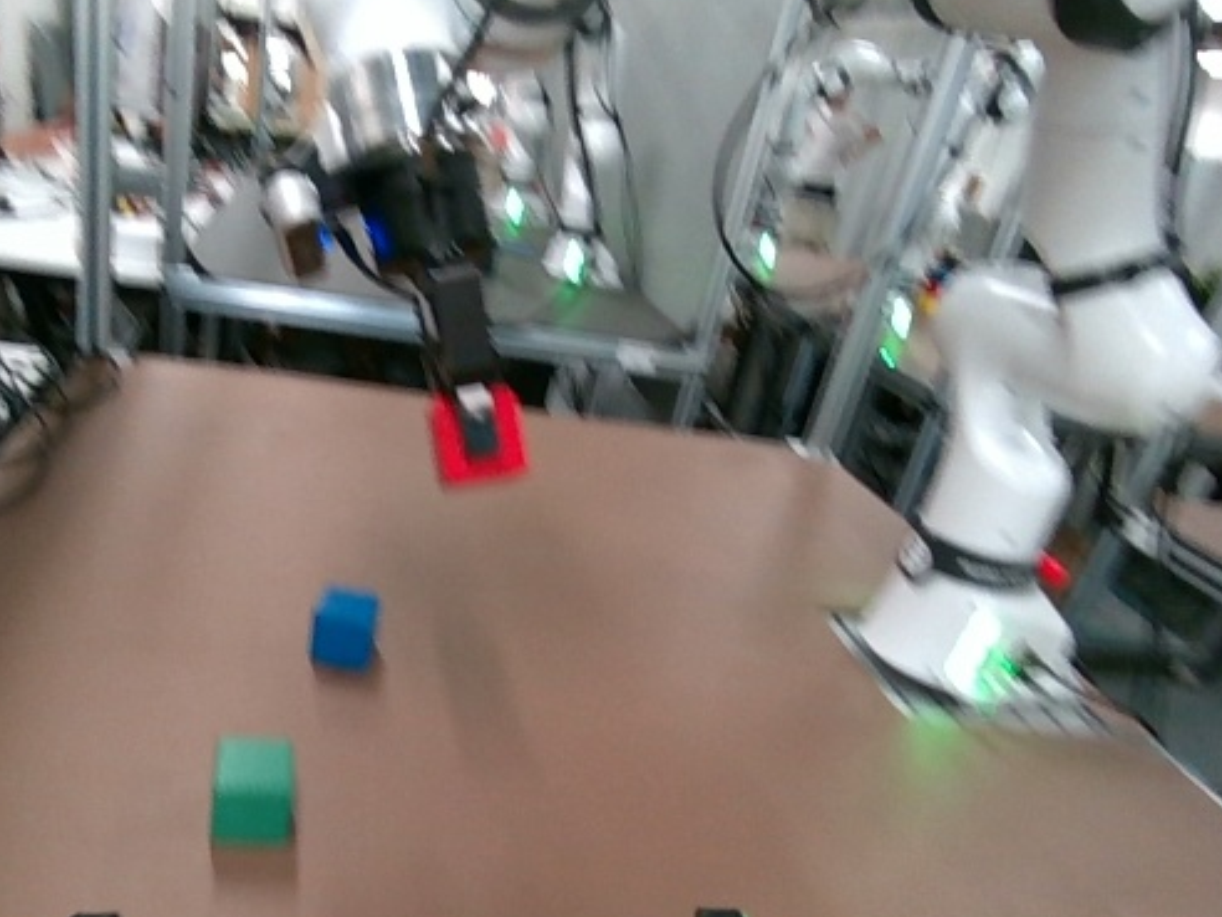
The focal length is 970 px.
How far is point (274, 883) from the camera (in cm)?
60.7
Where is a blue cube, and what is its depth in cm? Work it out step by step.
Position in the image: (341, 627)
Edge pixels: (340, 671), (347, 589)
Size in the image = √((347 - 340)² + (671 - 589)²) = 82 px
Physical size ≈ 7.1 cm
Depth = focal length · physical size / size in the image = 970 · 7.1 / 82 = 84.0 cm
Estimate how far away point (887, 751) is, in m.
0.863
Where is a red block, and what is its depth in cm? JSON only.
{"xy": [507, 453], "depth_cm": 64.8}
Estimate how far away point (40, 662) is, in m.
0.764
